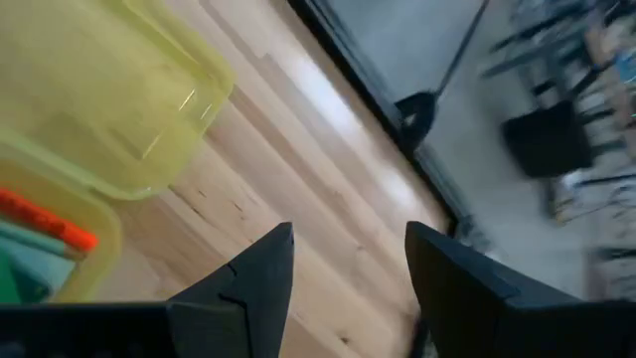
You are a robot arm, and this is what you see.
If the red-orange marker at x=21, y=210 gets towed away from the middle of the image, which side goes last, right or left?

right

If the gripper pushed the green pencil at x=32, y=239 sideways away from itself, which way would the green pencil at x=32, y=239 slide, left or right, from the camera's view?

left

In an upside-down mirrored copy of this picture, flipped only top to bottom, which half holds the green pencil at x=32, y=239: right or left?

left

